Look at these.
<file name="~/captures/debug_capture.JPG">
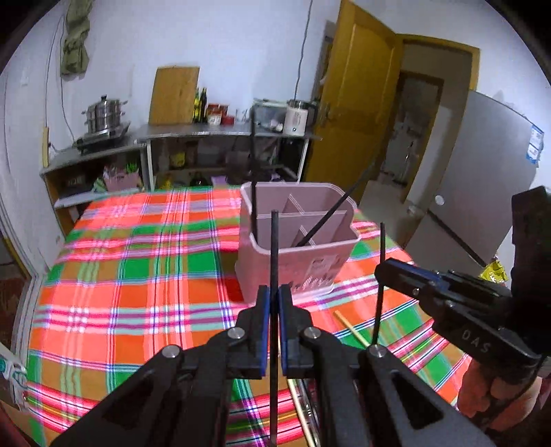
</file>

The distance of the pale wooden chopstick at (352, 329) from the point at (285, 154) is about 1.6 m.
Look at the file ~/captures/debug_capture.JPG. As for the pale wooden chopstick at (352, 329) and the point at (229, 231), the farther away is the point at (229, 231).
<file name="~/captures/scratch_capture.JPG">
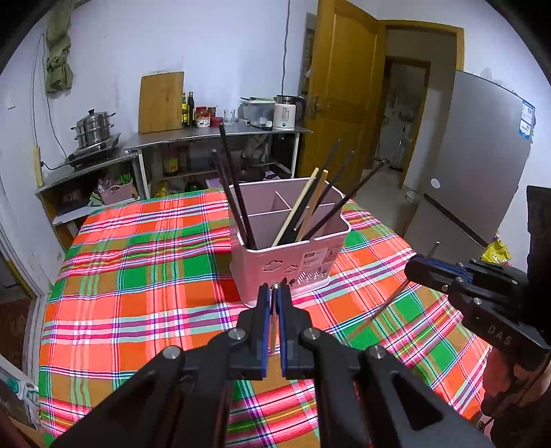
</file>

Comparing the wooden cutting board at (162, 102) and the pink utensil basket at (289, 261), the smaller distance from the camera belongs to the pink utensil basket.
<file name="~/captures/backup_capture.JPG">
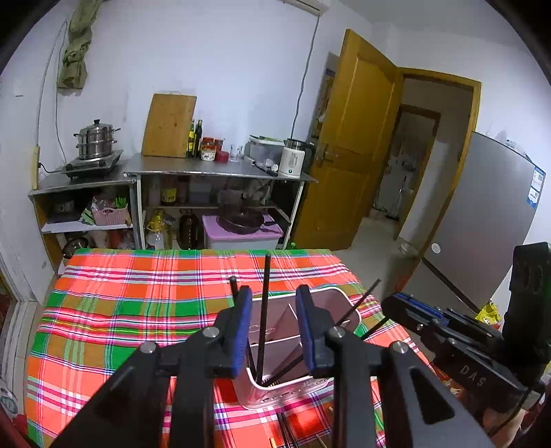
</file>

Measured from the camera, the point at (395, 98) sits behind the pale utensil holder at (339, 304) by 1.1 m.
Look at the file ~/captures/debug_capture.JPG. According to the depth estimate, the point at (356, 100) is 1.3 m from the camera.
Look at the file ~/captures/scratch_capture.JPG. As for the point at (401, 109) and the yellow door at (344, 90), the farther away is the point at (401, 109).
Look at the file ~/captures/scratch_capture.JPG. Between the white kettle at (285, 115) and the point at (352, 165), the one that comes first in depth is the white kettle at (285, 115).
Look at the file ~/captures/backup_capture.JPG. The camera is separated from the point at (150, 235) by 1.2 m.
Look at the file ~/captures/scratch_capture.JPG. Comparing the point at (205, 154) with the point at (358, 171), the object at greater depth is the point at (358, 171).
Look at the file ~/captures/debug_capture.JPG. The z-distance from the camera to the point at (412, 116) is 2.6 m.
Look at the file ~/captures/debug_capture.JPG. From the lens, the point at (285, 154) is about 1.7 m away.
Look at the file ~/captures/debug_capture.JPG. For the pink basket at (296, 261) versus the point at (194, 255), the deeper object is the point at (194, 255).
